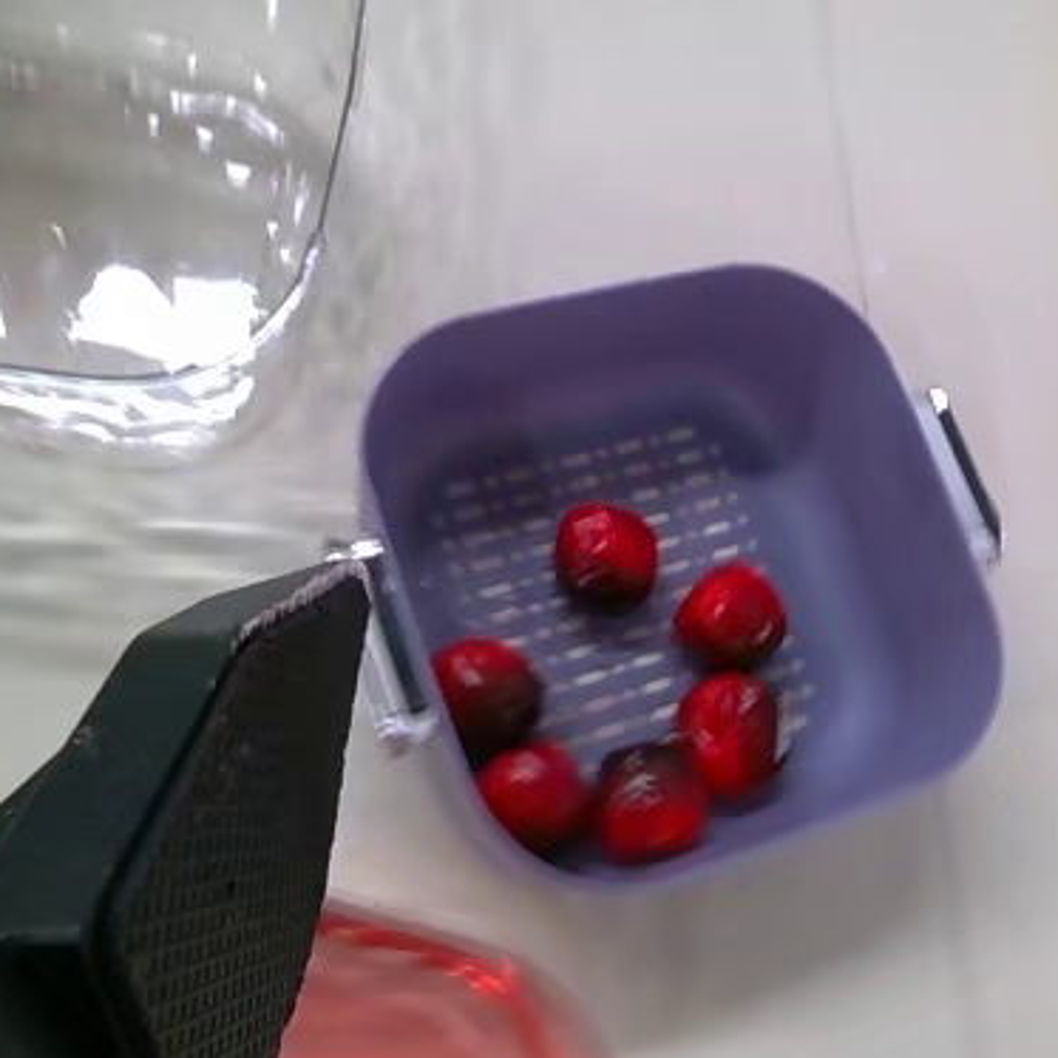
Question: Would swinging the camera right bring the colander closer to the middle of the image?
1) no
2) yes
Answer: 2

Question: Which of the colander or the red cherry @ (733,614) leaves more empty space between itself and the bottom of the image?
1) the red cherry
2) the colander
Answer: 2

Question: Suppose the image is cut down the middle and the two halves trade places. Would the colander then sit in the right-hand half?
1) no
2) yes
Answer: 1

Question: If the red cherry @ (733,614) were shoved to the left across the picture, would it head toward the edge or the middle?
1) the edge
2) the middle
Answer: 2

